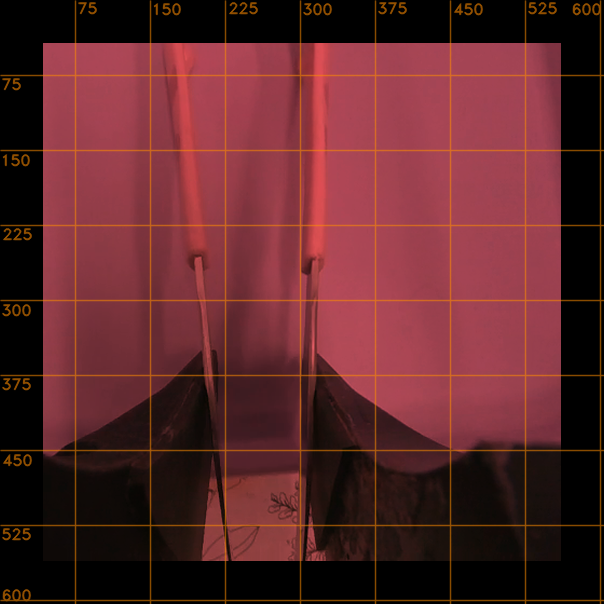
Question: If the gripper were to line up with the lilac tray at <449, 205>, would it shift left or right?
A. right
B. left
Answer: A.

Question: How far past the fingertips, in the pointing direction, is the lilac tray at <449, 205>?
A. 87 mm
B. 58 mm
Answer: B.

